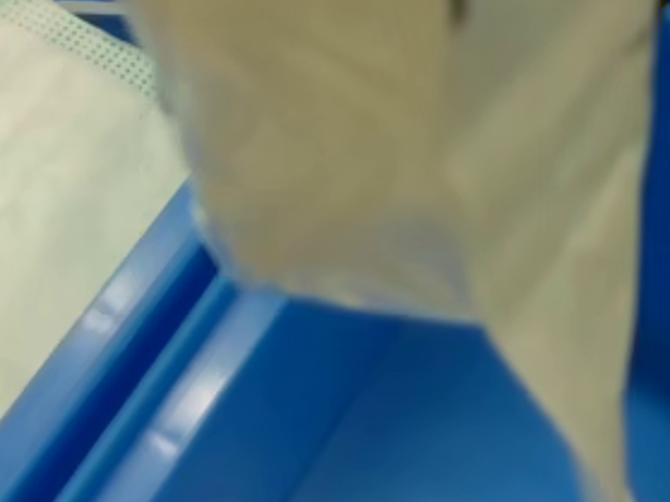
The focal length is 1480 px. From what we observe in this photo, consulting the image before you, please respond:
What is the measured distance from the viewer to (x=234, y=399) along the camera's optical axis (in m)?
0.230

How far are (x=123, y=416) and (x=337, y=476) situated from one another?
4.68 inches

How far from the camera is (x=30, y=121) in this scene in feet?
1.161

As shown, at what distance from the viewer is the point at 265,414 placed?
0.256 m

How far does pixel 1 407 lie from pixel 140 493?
0.115 metres

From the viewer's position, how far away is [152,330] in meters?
0.225

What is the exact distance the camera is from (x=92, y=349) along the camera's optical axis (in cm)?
22.1

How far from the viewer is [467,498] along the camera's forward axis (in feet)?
1.069

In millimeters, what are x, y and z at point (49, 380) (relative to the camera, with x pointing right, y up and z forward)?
(-42, -19, 219)

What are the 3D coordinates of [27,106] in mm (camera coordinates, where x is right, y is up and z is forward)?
(-73, 35, 355)

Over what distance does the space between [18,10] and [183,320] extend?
0.162 metres

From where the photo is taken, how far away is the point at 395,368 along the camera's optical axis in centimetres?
34.0

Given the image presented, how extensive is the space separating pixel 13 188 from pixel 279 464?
0.101 meters

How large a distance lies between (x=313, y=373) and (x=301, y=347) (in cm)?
2.4

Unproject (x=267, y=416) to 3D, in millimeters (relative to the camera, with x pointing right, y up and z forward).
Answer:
(-12, -29, 259)

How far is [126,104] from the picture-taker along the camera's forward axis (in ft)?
1.170

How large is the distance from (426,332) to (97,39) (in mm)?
109

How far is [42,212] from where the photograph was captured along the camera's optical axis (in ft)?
1.126
